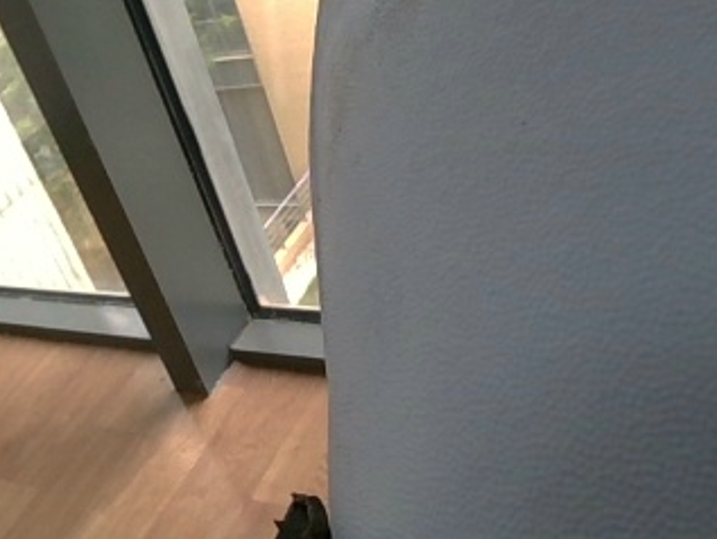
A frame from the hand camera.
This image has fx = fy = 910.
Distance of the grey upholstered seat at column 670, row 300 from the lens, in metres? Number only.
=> 0.066
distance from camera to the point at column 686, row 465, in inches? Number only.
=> 2.5
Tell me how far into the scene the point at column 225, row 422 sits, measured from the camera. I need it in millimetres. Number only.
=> 1171
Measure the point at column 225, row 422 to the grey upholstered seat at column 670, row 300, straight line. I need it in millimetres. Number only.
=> 1140
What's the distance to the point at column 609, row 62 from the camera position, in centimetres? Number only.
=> 7.1
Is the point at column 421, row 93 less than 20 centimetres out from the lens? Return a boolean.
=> True
